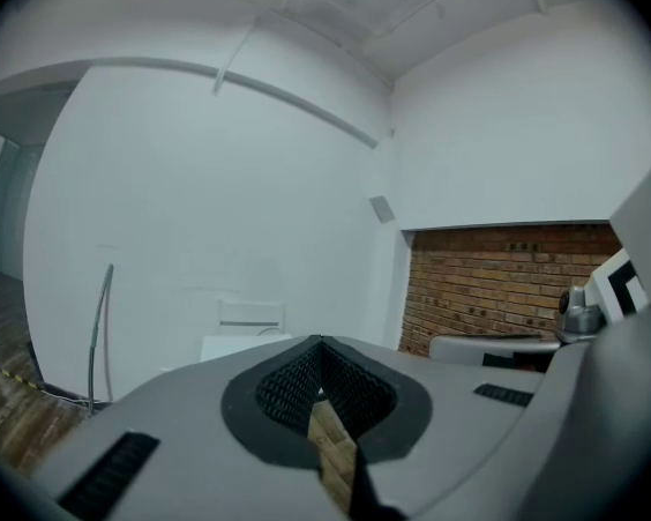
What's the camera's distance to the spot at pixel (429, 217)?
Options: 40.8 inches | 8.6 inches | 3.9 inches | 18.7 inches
40.8 inches
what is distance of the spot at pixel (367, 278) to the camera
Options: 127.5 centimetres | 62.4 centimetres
127.5 centimetres
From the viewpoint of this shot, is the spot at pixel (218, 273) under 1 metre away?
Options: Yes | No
Yes
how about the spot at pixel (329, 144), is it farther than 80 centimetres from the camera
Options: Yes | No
Yes
